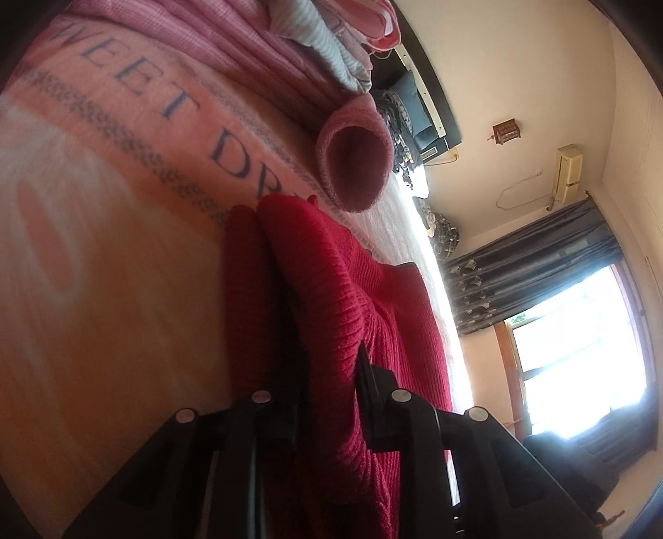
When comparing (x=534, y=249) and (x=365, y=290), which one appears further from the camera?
(x=534, y=249)

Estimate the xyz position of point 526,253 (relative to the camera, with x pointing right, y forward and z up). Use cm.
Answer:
(223.6, 226.9, 33.5)

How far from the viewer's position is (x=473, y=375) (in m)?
2.31

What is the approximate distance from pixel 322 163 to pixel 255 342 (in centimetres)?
19.5

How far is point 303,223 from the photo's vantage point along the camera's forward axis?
0.12 m

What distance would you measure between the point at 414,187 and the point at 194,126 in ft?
4.88

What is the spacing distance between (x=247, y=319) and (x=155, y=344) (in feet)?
0.14

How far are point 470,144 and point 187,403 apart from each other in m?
2.29

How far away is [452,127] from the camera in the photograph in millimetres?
1477

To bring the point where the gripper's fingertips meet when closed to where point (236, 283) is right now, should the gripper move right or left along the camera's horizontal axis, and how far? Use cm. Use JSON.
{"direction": "left", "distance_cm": 4.4}

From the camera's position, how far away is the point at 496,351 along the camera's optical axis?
7.315 ft

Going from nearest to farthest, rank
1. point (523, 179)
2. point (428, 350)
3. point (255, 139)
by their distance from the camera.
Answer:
point (255, 139) < point (428, 350) < point (523, 179)

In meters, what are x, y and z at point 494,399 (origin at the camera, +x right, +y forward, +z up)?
(1.730, 2.067, -1.238)

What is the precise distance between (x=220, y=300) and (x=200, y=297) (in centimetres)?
1.1

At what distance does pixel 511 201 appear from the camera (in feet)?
7.26

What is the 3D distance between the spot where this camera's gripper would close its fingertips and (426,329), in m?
0.13

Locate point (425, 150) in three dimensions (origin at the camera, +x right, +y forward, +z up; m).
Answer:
(0.702, 1.620, 0.983)

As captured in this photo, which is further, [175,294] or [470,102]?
[470,102]

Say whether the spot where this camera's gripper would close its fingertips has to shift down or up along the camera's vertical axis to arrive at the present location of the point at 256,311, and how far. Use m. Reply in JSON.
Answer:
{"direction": "up", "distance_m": 0.022}

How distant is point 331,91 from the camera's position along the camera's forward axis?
0.23 metres

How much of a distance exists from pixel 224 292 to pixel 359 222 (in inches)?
9.68

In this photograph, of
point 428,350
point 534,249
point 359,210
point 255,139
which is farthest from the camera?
point 534,249

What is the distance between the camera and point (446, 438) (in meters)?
0.06

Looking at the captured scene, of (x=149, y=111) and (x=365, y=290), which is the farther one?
(x=365, y=290)

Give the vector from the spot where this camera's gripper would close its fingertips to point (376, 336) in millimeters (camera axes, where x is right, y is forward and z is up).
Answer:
(30, 33, 0)

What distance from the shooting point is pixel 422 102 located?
1.25m

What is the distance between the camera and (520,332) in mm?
2203
